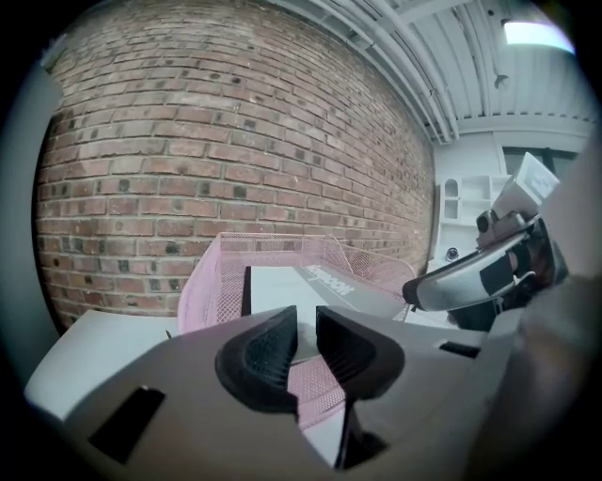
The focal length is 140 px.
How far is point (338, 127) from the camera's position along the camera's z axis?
0.543 metres

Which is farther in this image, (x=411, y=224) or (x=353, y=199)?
(x=411, y=224)

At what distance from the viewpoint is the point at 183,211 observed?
32.3 cm

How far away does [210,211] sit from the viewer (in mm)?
361

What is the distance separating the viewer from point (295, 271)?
241 millimetres

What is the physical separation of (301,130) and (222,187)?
0.360 meters

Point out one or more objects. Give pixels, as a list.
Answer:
- strip light [536, 33]

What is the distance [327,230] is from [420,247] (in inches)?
60.06

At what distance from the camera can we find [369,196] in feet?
2.343

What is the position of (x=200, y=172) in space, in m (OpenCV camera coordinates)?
(-0.286, -0.187, 0.329)

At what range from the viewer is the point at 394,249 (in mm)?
972

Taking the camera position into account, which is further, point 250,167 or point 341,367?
point 250,167

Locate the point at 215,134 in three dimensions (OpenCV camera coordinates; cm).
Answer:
(-25.6, -30.8, 32.5)

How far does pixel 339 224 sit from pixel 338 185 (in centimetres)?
17.1

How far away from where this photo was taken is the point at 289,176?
46.8 cm

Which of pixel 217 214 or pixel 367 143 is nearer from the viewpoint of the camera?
pixel 217 214

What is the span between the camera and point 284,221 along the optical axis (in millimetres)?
487

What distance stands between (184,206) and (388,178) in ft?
3.426
